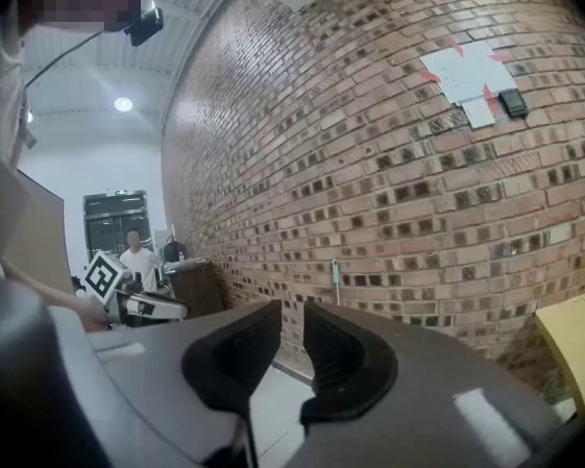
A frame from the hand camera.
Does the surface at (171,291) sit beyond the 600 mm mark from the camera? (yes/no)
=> Yes
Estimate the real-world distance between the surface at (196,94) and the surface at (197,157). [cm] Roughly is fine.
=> Roughly 101 cm
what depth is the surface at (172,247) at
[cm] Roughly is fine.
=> Roughly 226 cm
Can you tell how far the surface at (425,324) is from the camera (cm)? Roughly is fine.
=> Roughly 45 cm
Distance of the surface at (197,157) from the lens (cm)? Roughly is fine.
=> Roughly 154 cm
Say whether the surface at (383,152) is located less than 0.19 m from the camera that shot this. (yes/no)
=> No
